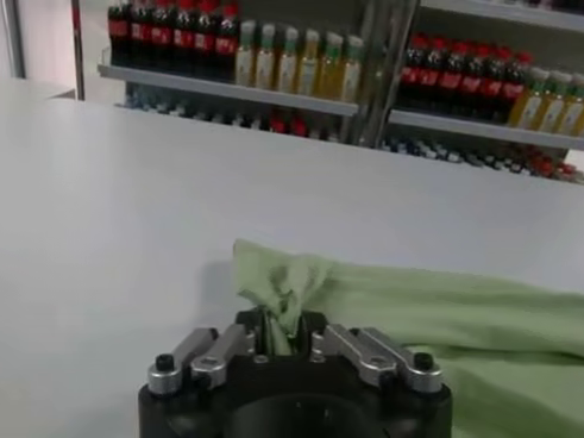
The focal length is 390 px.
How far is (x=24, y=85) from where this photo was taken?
597mm

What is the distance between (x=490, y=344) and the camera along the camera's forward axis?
259mm

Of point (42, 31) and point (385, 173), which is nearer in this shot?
point (385, 173)

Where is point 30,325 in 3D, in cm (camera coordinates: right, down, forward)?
(-14.8, 6.0, 20.8)

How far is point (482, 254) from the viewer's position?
1.263 ft

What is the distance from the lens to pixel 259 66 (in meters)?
1.327

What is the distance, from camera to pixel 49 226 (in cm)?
29.0

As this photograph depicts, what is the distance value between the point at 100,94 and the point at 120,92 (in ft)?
0.347

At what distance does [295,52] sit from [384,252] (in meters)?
1.140

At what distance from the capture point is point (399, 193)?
481mm

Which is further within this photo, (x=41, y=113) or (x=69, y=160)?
(x=41, y=113)

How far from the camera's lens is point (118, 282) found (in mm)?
252

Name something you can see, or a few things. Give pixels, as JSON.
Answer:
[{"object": "fabric", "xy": [287, 313]}]

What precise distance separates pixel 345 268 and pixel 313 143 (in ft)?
1.079

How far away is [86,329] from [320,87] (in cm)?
128.7

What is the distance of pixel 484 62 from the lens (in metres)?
1.368

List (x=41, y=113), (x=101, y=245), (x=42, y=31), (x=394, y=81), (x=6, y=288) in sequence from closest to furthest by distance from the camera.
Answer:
(x=6, y=288), (x=101, y=245), (x=41, y=113), (x=394, y=81), (x=42, y=31)

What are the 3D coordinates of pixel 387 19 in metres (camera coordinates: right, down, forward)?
(0.293, -0.618, 1.253)
